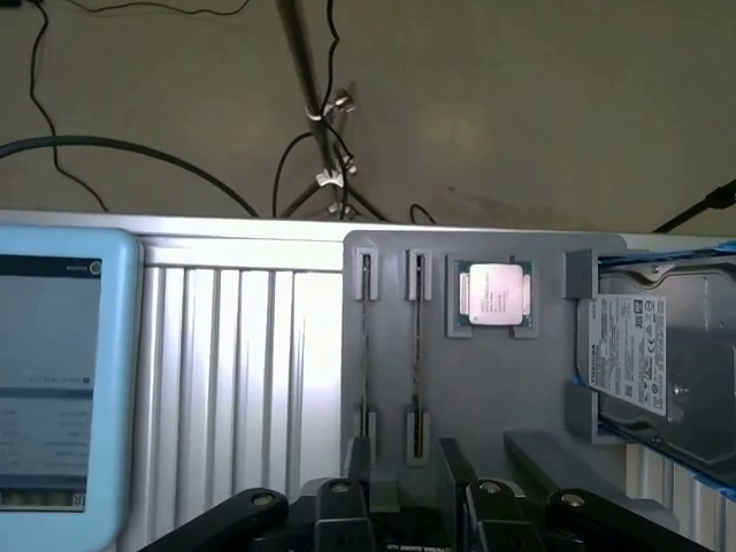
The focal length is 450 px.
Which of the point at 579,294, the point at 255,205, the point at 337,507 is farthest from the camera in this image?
the point at 255,205

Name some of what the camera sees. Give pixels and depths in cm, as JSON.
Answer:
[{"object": "hard drive", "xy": [656, 357], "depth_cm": 23.6}, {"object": "processor", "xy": [495, 297], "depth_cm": 31.2}, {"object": "ram", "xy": [416, 345], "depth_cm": 32.1}, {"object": "grey holder", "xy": [495, 391], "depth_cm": 32.4}]

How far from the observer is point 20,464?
28.7 cm

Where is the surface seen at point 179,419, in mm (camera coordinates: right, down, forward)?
(-134, 99, 323)

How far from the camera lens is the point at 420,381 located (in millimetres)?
322

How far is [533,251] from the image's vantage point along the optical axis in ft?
1.072

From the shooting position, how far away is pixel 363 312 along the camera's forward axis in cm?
32.1

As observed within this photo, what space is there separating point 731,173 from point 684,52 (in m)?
0.357

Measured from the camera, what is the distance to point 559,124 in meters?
1.207

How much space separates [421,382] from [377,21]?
3.826ft

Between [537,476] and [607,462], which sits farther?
[607,462]

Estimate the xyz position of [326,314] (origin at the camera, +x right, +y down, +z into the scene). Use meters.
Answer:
(-0.030, 0.024, 0.330)

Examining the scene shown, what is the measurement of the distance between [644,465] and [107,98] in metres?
1.358

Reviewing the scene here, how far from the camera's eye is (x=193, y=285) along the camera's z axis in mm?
327

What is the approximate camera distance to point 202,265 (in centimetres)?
32.6

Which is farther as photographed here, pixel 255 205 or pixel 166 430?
pixel 255 205

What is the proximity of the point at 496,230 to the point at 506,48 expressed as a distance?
3.605 ft

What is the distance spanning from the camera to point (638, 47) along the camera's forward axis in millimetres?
1229
